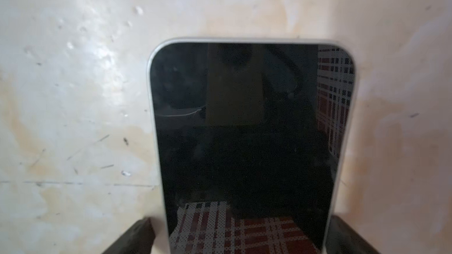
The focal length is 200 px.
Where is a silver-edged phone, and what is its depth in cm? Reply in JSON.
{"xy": [249, 134], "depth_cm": 8.1}
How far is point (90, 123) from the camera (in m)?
0.080
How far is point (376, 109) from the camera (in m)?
0.079
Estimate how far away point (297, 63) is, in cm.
7.3
